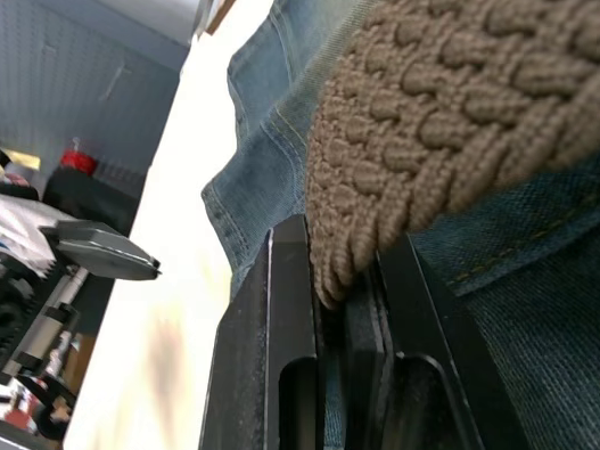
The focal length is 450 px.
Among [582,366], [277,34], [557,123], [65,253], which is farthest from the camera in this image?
[277,34]

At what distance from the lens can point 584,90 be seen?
1.90 inches

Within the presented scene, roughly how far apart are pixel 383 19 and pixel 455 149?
25 millimetres

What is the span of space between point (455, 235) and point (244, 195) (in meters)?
0.16

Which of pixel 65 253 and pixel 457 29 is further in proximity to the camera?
pixel 65 253

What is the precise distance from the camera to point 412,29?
63 mm

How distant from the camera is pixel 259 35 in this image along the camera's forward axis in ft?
1.27

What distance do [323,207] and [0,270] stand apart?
21.0 centimetres

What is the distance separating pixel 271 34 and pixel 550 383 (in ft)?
1.13

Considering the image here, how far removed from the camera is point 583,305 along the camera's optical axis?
0.268 ft

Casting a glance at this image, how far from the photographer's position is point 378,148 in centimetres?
6.3

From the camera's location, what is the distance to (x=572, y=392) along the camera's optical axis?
0.08 meters

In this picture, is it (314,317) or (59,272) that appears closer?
(314,317)

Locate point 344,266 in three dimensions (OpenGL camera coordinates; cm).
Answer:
(0.6, -0.6, -6.4)

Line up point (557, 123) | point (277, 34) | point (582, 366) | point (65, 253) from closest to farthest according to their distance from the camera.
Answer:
point (557, 123)
point (582, 366)
point (65, 253)
point (277, 34)

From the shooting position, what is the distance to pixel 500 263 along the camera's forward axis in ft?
0.30

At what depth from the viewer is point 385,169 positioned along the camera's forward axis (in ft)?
0.20

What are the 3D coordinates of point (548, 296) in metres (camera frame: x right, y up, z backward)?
(0.049, -0.014, -0.086)

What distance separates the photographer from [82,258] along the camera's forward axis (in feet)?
0.68

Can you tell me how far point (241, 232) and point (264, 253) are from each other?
0.16m

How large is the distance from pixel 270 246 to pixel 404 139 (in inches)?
1.24

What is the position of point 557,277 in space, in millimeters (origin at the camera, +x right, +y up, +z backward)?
(49, -10, -84)

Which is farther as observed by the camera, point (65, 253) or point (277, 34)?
point (277, 34)
